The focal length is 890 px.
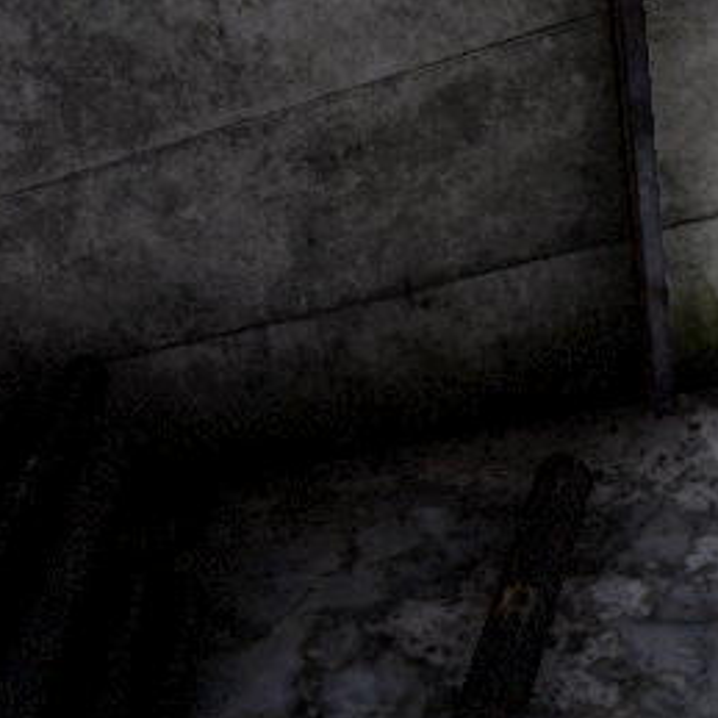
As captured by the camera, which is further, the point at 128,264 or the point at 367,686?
the point at 128,264

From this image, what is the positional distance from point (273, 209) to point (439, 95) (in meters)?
1.20

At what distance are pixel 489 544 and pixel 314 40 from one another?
10.4 feet

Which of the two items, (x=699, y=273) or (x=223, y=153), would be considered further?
(x=699, y=273)

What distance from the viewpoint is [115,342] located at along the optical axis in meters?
6.22

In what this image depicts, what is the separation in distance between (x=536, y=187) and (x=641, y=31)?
39.1 inches

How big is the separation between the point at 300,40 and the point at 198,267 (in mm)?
1553

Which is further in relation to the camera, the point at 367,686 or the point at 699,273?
the point at 699,273

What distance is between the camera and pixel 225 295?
610 cm

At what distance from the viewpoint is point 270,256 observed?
6.00 meters

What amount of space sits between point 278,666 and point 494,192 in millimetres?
3181

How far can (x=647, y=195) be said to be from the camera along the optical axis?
5664mm

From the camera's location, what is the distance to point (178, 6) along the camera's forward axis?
17.6 feet

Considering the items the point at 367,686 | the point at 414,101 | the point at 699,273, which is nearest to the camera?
the point at 367,686

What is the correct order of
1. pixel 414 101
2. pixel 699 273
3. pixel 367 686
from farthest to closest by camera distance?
pixel 699 273
pixel 414 101
pixel 367 686

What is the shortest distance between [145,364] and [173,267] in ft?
2.54

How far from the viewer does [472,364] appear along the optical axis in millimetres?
6356

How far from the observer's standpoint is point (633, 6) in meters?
5.25

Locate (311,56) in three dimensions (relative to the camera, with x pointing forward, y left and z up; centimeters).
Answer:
(551, 33, 178)

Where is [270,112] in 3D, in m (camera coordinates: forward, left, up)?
(5.63, 0.59, 1.50)

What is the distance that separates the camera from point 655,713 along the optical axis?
13.4 ft

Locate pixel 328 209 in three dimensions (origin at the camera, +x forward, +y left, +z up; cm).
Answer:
(589, 24, 94)

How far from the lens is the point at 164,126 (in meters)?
5.63
